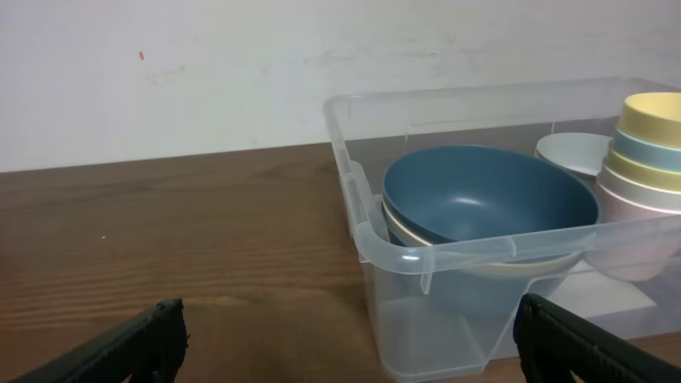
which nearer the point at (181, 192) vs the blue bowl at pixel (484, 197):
blue bowl at pixel (484, 197)
